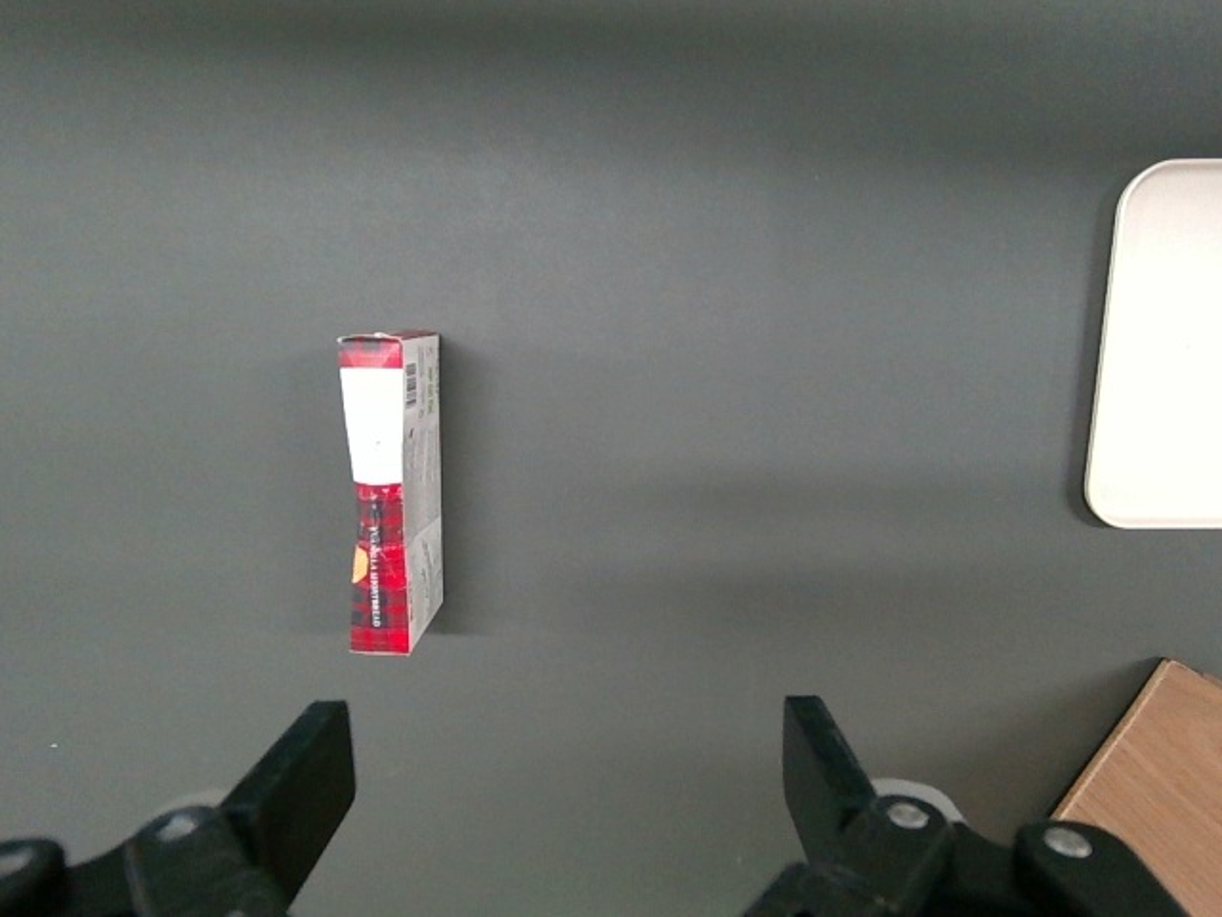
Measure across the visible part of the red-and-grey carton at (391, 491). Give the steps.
Real span ≈ 19.7 cm
Endpoints: (387, 335), (397, 654)
Apparent span = sqrt((397 - 387)^2 + (654 - 335)^2) = 319 px
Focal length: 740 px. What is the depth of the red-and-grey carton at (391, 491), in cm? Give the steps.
Depth = focal length * real span / apparent span = 740 * 19.7 / 319 = 45.7 cm
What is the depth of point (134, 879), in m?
0.088
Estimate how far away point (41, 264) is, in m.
0.508
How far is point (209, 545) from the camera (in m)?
0.546
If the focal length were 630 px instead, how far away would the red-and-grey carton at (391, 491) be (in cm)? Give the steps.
Depth = focal length * real span / apparent span = 630 * 19.7 / 319 = 38.9 cm
